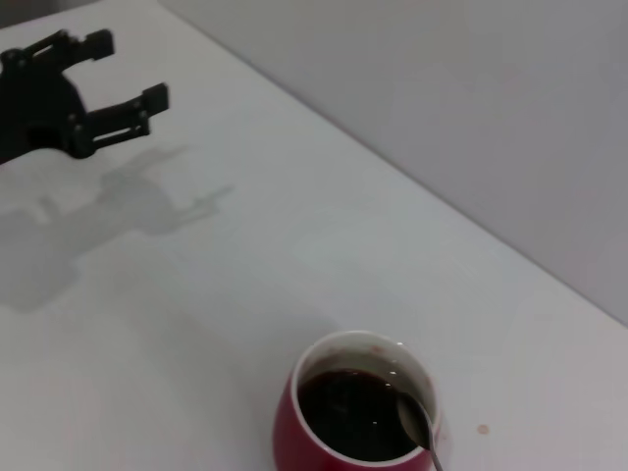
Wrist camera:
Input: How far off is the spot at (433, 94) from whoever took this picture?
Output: Approximately 18.5 inches.
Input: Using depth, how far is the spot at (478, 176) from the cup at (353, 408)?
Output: Approximately 9.2 inches.
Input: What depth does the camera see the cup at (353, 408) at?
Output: Approximately 13.6 inches.
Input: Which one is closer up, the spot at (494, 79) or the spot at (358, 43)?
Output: The spot at (494, 79).
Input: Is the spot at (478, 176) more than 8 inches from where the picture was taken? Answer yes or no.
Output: Yes.
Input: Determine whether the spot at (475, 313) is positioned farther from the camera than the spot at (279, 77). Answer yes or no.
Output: No.
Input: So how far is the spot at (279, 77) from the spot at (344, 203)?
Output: Approximately 6.9 inches.
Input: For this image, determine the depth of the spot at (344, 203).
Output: Approximately 20.7 inches.
